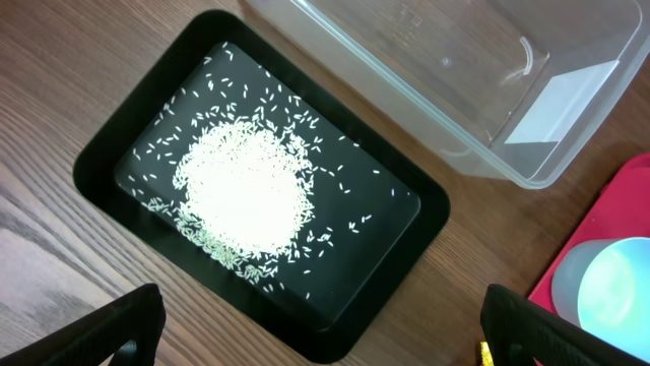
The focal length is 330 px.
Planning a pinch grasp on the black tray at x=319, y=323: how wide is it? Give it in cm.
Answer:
27.0 centimetres
